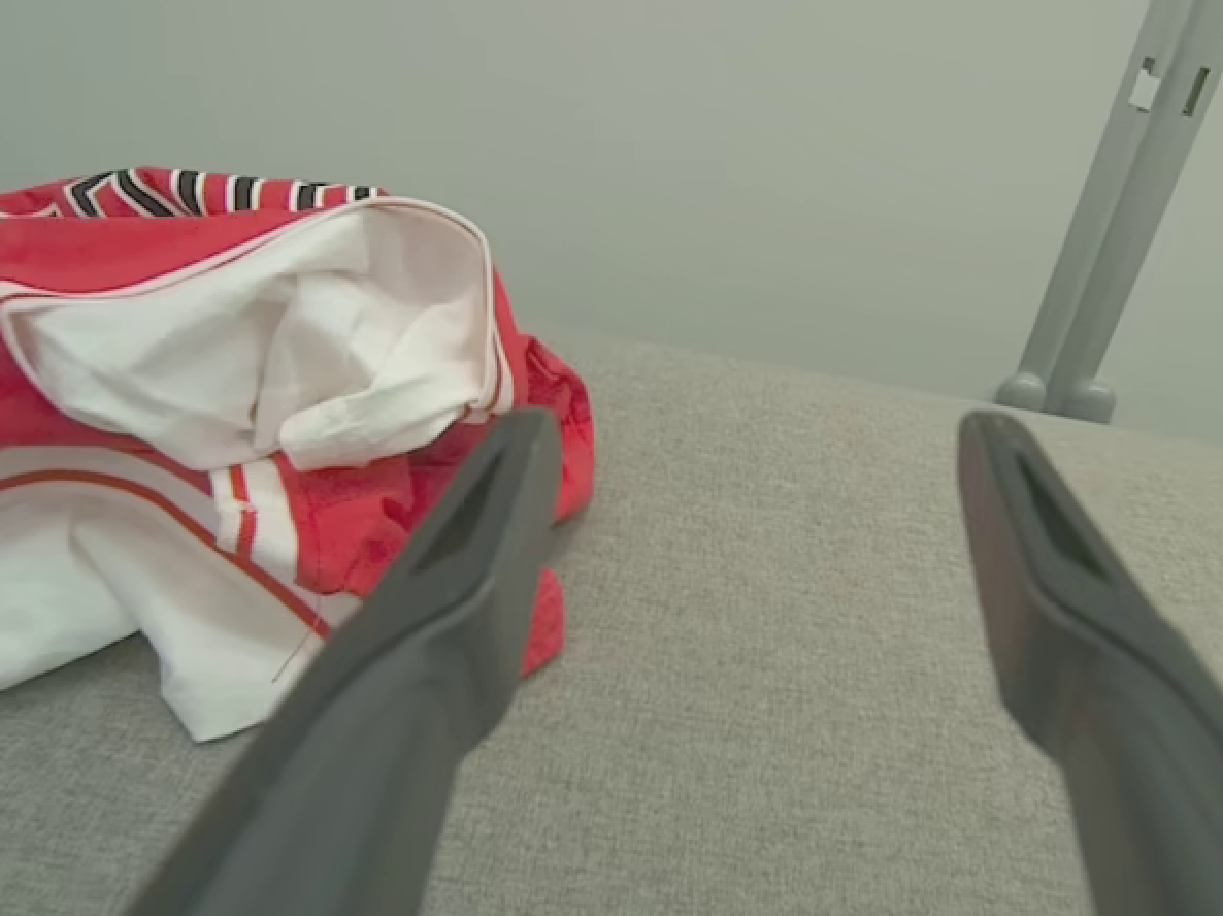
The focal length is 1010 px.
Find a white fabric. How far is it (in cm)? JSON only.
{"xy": [308, 351], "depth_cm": 23.6}
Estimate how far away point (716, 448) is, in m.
0.379
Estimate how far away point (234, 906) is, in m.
0.060
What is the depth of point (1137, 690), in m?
0.077
